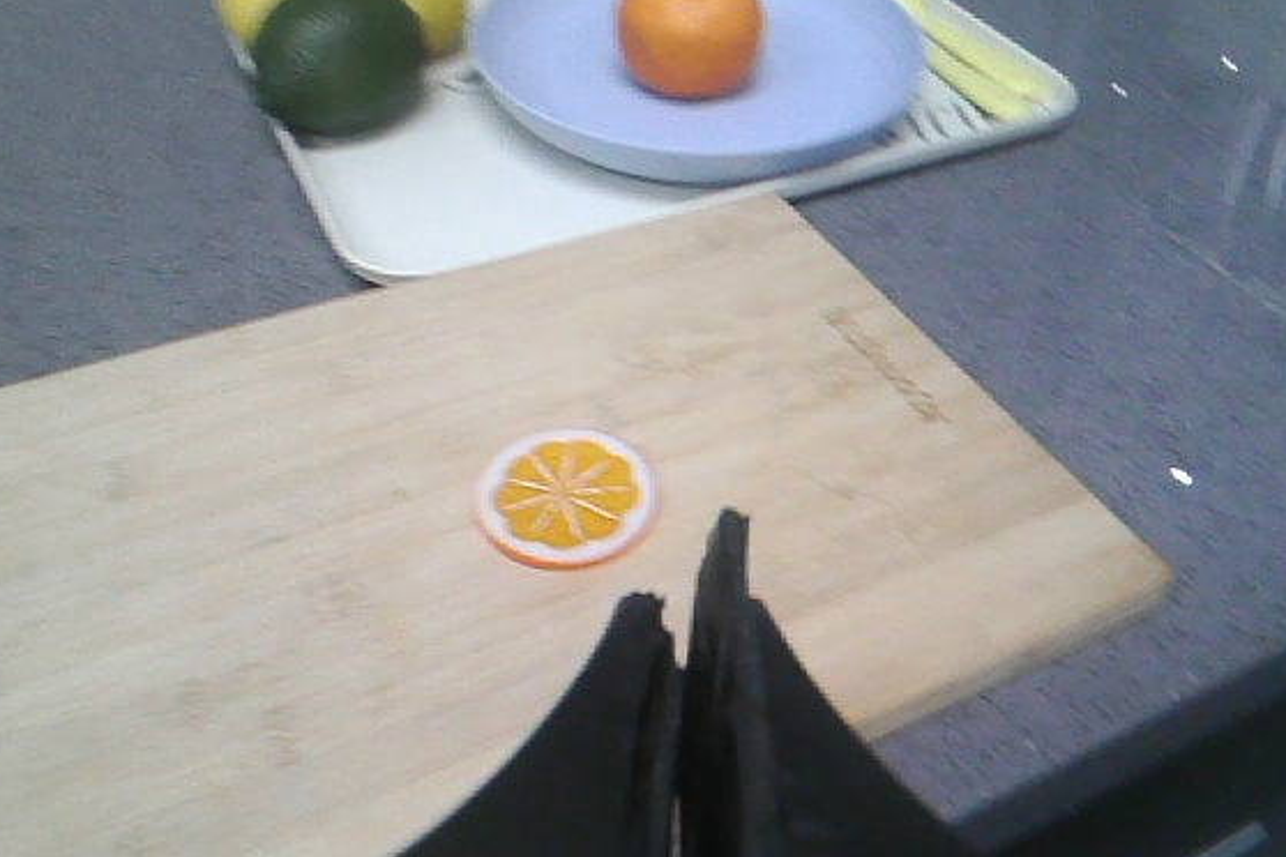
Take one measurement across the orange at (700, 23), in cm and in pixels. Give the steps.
True span ≈ 7.0 cm
Opposite edges: (618, 23), (763, 23)
Span in pixels = 763 − 618 = 145 px
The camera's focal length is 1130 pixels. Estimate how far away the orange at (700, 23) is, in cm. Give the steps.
Depth = focal length × true span ÷ span in pixels = 1130 × 7.0 ÷ 145 = 54.6 cm
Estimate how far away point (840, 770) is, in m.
0.085
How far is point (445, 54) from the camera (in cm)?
61.2
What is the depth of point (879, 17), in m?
0.608
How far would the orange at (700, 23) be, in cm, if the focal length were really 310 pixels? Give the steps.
Depth = focal length × true span ÷ span in pixels = 310 × 7.0 ÷ 145 = 15.0 cm
